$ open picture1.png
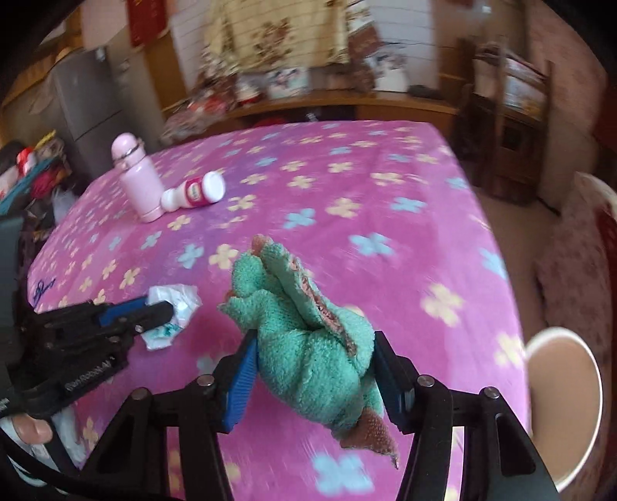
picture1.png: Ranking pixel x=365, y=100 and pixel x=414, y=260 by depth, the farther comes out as pixel x=365, y=100.
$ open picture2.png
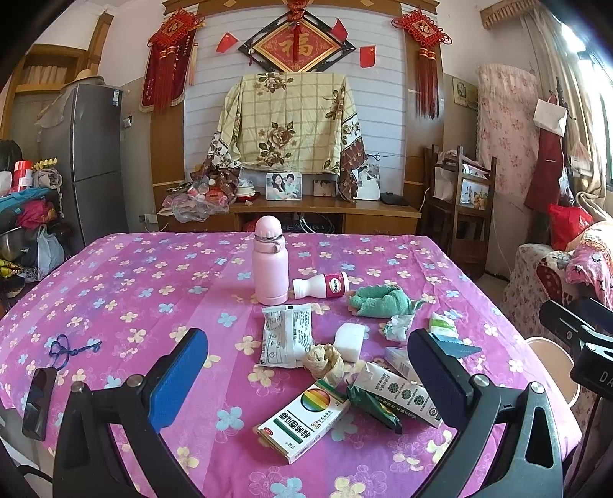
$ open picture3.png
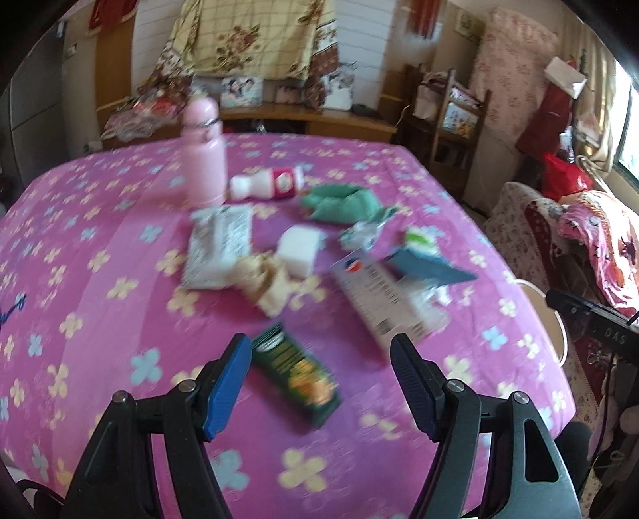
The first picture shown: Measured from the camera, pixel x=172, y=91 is 1192mm away.
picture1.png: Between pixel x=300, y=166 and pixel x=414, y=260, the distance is 261mm.
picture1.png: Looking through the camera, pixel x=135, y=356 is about 186mm away.
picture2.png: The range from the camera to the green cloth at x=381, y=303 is 400mm.
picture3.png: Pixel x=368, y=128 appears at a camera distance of 1255mm.
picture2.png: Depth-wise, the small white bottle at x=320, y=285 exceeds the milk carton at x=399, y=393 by 236mm.
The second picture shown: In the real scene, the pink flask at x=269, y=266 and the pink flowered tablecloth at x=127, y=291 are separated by 387mm, point to point.
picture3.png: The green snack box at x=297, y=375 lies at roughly 180mm from the camera.
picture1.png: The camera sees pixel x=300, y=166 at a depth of 378mm.
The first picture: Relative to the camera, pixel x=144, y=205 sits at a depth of 317mm.
